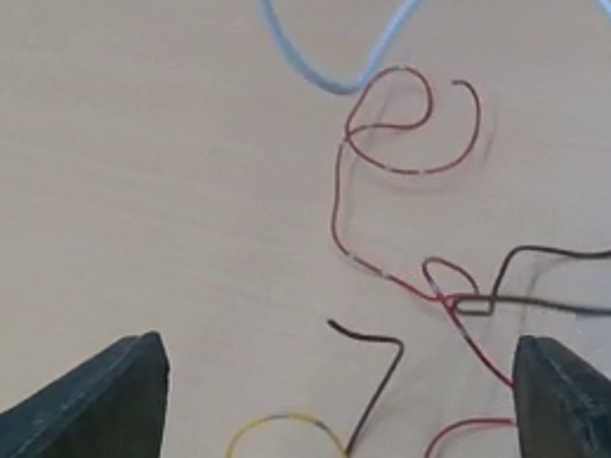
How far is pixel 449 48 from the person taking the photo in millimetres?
379

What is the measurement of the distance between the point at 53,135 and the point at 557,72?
247mm

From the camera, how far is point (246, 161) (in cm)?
39.8

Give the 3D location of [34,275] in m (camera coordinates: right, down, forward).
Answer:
(-0.121, 0.021, 0.423)

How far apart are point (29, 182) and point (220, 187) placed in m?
0.11

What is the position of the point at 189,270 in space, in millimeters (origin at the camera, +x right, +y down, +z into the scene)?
(-47, 17, 385)

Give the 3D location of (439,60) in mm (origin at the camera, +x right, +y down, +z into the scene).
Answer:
(56, -69, 378)

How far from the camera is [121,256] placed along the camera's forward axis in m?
0.41

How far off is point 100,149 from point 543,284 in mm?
228

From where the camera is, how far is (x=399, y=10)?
39.2cm

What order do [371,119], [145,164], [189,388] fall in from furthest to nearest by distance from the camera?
[145,164]
[371,119]
[189,388]

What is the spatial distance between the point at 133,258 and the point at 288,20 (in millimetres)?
130

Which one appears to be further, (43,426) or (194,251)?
(194,251)

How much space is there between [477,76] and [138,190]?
0.521 feet

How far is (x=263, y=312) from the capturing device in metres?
0.36

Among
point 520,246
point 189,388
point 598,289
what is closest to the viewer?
point 598,289

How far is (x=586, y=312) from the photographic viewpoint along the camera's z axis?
301 mm

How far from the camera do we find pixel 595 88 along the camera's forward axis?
340 millimetres

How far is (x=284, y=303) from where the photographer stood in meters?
0.36

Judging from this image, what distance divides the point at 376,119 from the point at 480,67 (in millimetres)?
47

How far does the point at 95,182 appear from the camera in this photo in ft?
1.42

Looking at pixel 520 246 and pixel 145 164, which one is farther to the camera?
pixel 145 164

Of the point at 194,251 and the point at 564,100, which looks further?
the point at 194,251
